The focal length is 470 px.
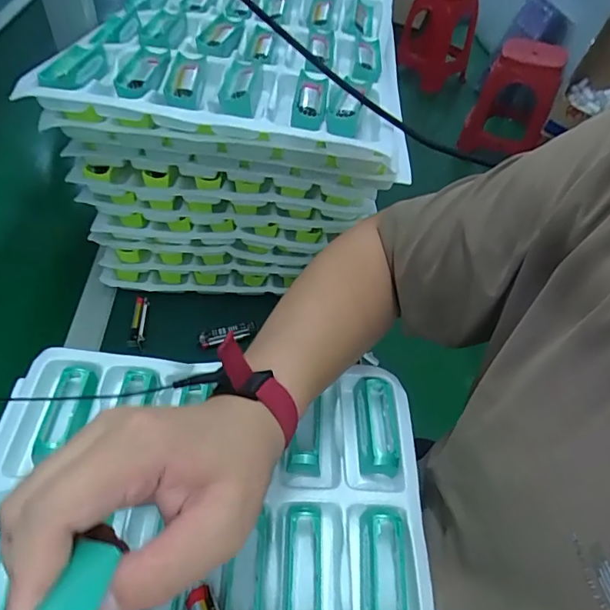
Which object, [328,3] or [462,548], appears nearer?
[462,548]

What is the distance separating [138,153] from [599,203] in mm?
383

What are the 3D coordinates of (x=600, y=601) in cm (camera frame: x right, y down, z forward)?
(12.5, 12.7, 19.4)

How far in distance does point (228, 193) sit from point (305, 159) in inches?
3.82

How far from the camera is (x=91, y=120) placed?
0.408 metres

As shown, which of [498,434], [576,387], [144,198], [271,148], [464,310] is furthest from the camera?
[144,198]

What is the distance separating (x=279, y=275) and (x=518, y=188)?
0.331 meters

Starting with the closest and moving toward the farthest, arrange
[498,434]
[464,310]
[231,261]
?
[498,434], [464,310], [231,261]

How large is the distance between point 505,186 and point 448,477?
0.649ft

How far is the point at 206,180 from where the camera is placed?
1.631ft

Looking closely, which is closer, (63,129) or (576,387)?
(576,387)

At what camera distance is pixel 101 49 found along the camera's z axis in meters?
0.461

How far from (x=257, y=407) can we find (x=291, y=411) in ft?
0.084

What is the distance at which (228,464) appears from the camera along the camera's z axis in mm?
202

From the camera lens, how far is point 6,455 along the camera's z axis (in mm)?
325

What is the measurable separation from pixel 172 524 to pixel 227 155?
342 mm

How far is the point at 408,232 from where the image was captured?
0.359 metres

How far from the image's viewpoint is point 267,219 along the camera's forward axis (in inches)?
20.51

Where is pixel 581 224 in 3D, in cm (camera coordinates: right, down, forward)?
(14.2, -4.1, 24.7)

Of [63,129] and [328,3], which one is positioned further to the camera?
[328,3]

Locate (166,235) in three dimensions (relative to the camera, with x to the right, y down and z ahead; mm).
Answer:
(-157, -77, 532)

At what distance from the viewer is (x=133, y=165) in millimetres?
486

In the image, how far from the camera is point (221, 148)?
1.399 feet
